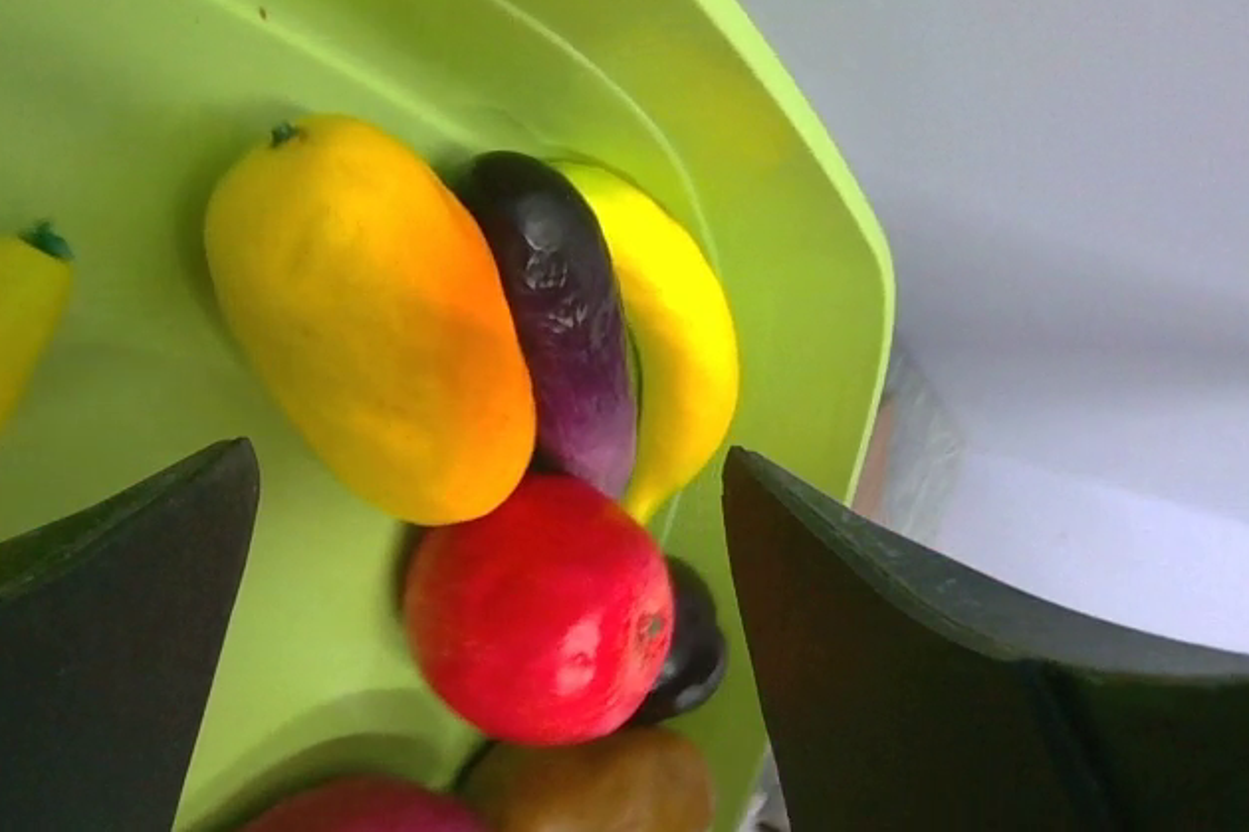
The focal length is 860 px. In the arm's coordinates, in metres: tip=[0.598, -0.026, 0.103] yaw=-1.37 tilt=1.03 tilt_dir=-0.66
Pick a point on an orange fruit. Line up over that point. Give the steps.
Orange fruit: at (359, 296)
Going straight down, the gripper lands at: (341, 412)
Gap right in the image ≈ 0.002 m
Gap up in the image ≈ 0.024 m
Image right, in the arm's axes = (cos(yaw), sin(yaw)) = (cos(-1.37), sin(-1.37)) = (0.199, -0.980)
Image up, in the arm's axes = (-sin(yaw), cos(yaw)) = (0.980, 0.199)
Move = gap right * image right + gap up * image up = 0.002 * (0.199, -0.980) + 0.024 * (0.980, 0.199) = (0.024, 0.003) m
New position = tip + move = (0.598, -0.026) + (0.024, 0.003) = (0.622, -0.023) m
Distance to move = sqrt(0.024^2 + 0.003^2) = 0.024 m
Lined up before moving (within 0.02 m)? 0.024 >= 0.02, so no
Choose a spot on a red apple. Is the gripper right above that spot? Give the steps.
Red apple: at (536, 605)
Going straight down, the gripper lands at: (341, 412)
Gap right in the image ≈ 0.055 m
Gap up in the image ≈ -0.068 m
Image right, in the arm's axes = (cos(yaw), sin(yaw)) = (cos(-1.37), sin(-1.37)) = (0.199, -0.980)
Image up, in the arm's axes = (-sin(yaw), cos(yaw)) = (0.980, 0.199)
Move = gap right * image right + gap up * image up = 0.055 * (0.199, -0.980) + (-0.068) * (0.980, 0.199) = (-0.056, -0.067) m
New position = tip + move = (0.598, -0.026) + (-0.056, -0.067) = (0.542, -0.093) m
Distance to move = sqrt((-0.056)^2 + (-0.067)^2) = 0.087 m
Lined up (within 0.02 m)? 0.087 >= 0.02, so no
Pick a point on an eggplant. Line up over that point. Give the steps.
Eggplant: at (560, 308)
Going straight down, the gripper lands at: (341, 412)
Gap right in the image ≈ 0.069 m
Gap up in the image ≈ 0.009 m
Image right, in the arm's axes = (cos(yaw), sin(yaw)) = (cos(-1.37), sin(-1.37)) = (0.199, -0.980)
Image up, in the arm's axes = (-sin(yaw), cos(yaw)) = (0.980, 0.199)
Move = gap right * image right + gap up * image up = 0.069 * (0.199, -0.980) + 0.009 * (0.980, 0.199) = (0.023, -0.066) m
New position = tip + move = (0.598, -0.026) + (0.023, -0.066) = (0.621, -0.092) m
Distance to move = sqrt(0.023^2 + (-0.066)^2) = 0.070 m
Lined up before moving (within 0.02 m)? 0.070 >= 0.02, so no
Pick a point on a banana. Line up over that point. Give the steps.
Banana: at (686, 349)
Going straight down, the gripper lands at: (341, 412)
Gap right in the image ≈ 0.142 m
Gap up in the image ≈ -0.017 m (measured parallel to the ground, though from here the point appears above the landing spot)
Image right, in the arm's axes = (cos(yaw), sin(yaw)) = (cos(-1.37), sin(-1.37)) = (0.199, -0.980)
Image up, in the arm's axes = (-sin(yaw), cos(yaw)) = (0.980, 0.199)
Move = gap right * image right + gap up * image up = 0.142 * (0.199, -0.980) + (-0.017) * (0.980, 0.199) = (0.012, -0.143) m
New position = tip + move = (0.598, -0.026) + (0.012, -0.143) = (0.610, -0.169) m
Distance to move = sqrt(0.012^2 + (-0.143)^2) = 0.144 m
Lined up before moving (within 0.02 m)? 0.144 >= 0.02, so no
